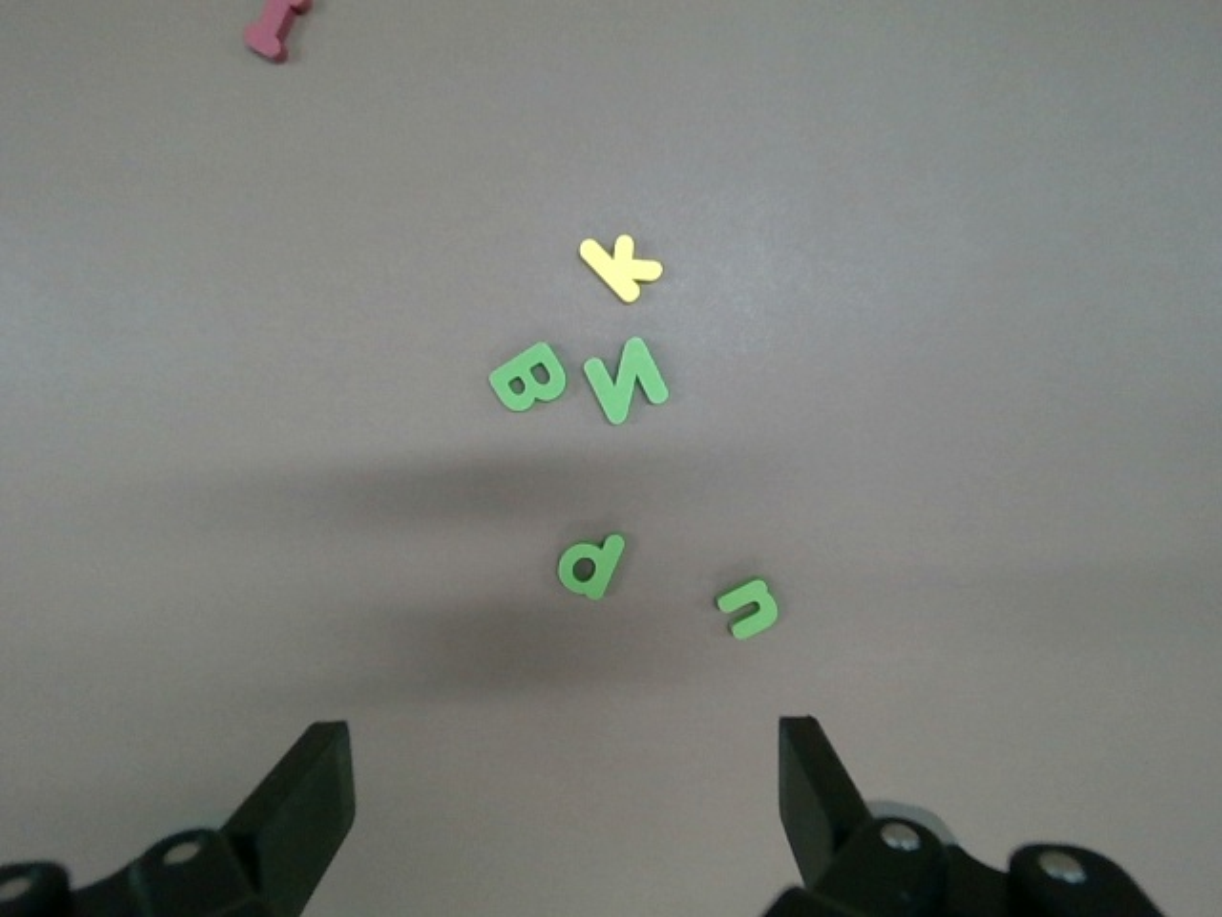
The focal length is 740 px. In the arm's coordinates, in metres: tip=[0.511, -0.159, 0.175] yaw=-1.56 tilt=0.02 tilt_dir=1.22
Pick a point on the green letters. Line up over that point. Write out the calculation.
Green letters: at (608, 562)
Where the gripper would land: (595, 550)
Offset right in the image: about 0.006 m
Offset up in the image: about -0.005 m
Image right, in the arm's axes = (cos(yaw), sin(yaw)) = (cos(-1.56), sin(-1.56)) = (0.011, -1.000)
Image up, in the arm's axes = (-sin(yaw), cos(yaw)) = (1.000, 0.011)
Move = offset right * image right + offset up * image up = 0.006 * (0.011, -1.000) + (-0.005) * (1.000, 0.011) = (-0.005, -0.006) m
Goal = tip + move = (0.511, -0.159) + (-0.005, -0.006) = (0.506, -0.165) m
Distance to move = sqrt((-0.005)^2 + (-0.006)^2) = 0.008 m
Lined up already (within 0.02 m)? 0.008 < 0.02, so yes
